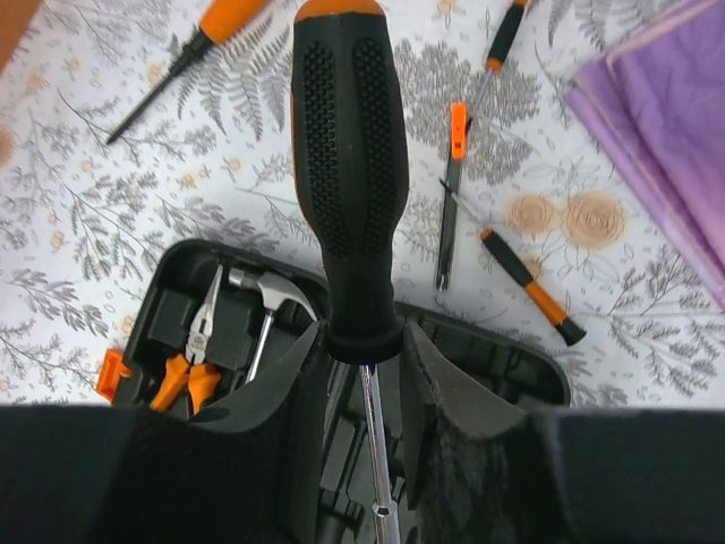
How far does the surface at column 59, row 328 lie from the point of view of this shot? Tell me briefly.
The camera is separated from the surface at column 59, row 328 by 370 mm.
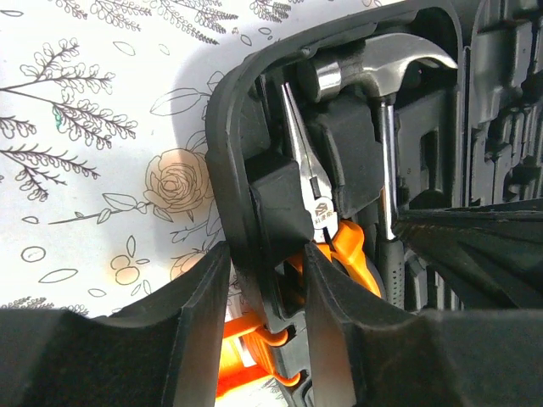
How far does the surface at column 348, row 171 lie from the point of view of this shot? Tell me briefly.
The camera is separated from the surface at column 348, row 171 by 149 mm.
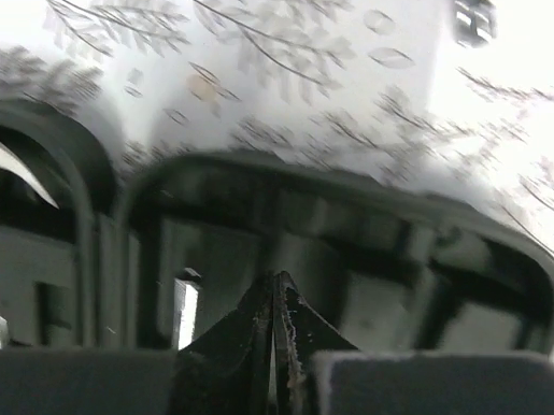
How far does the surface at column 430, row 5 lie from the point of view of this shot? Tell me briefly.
The camera is separated from the surface at column 430, row 5 by 129 mm.
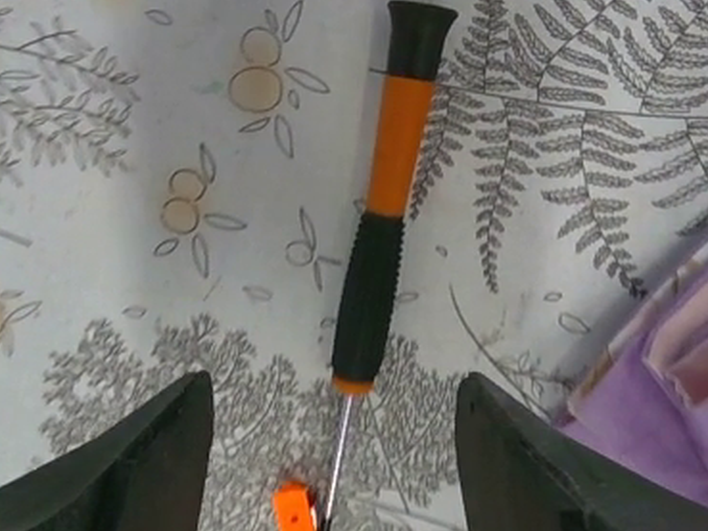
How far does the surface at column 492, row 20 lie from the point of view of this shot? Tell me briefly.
The camera is separated from the surface at column 492, row 20 by 180 mm.
